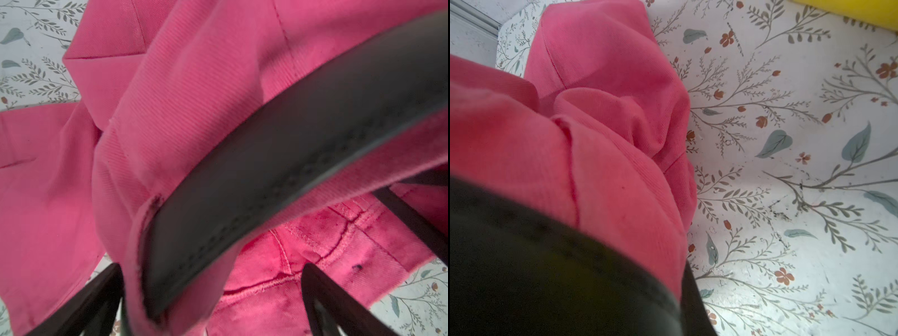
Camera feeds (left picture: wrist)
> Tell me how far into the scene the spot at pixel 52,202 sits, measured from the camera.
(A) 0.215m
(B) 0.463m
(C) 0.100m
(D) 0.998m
A
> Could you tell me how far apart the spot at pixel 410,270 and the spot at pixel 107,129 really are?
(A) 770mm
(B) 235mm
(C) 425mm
B
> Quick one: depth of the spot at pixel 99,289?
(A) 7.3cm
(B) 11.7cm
A
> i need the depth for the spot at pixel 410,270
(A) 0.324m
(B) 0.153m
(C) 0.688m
B
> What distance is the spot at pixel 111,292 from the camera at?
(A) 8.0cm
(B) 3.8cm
A
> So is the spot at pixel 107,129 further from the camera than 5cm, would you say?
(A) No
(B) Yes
B
